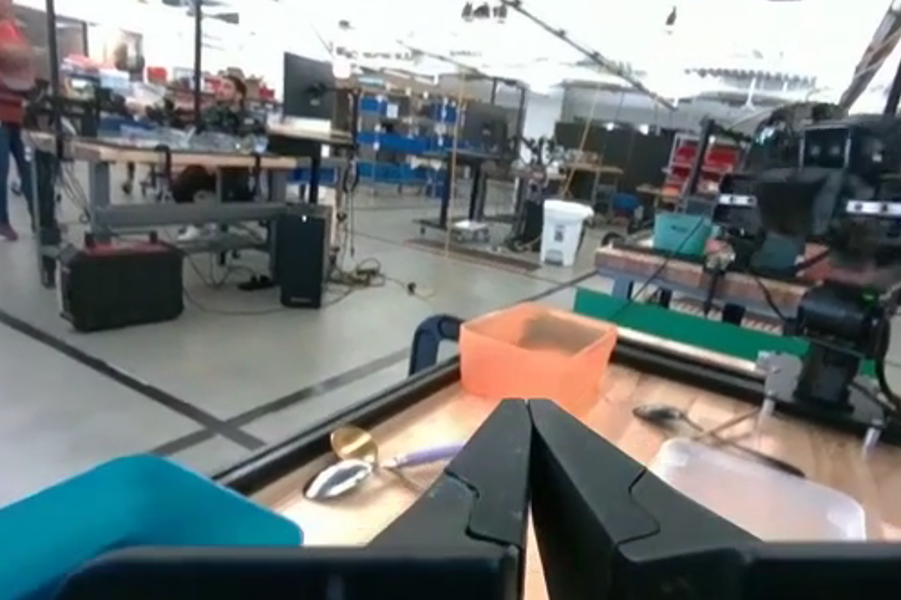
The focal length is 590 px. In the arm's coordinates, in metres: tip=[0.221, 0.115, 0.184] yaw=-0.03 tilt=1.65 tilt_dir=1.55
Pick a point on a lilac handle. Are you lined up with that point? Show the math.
Lilac handle: at (426, 456)
Going straight down, the gripper lands: below the image
Gap right in the image ≈ -0.026 m
Gap up in the image ≈ 0.333 m
Image right, in the arm's axes = (cos(yaw), sin(yaw)) = (cos(-0.03), sin(-0.03)) = (1.000, -0.030)
Image up, in the arm's axes = (-sin(yaw), cos(yaw)) = (0.030, 1.000)
Move = gap right × image right + gap up × image up = -0.026 × (1.000, -0.030) + 0.333 × (0.030, 1.000) = (-0.016, 0.334) m
New position = tip + move = (0.221, 0.115) + (-0.016, 0.334) = (0.205, 0.449) m
Distance to move = √((-0.016)² + 0.334²) = 0.334 m
Lined up (within 0.02 m)? 0.334 ≥ 0.02, so no
